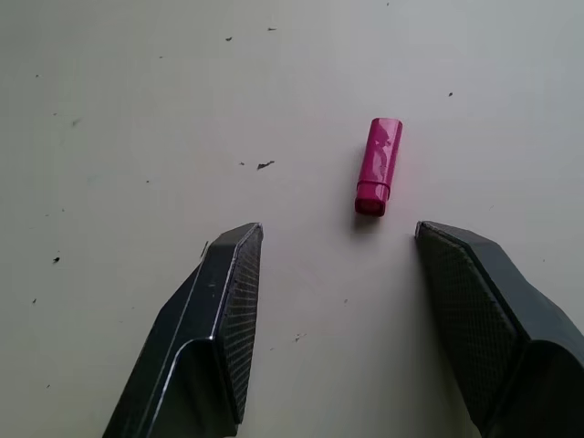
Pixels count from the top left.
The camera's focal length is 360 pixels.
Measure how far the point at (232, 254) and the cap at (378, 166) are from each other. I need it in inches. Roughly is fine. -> 2 in
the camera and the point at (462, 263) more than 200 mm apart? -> No
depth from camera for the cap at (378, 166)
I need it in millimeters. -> 103 mm
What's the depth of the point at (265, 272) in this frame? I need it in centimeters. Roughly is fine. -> 11 cm
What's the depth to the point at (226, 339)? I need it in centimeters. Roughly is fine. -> 6 cm
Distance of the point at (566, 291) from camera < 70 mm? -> No
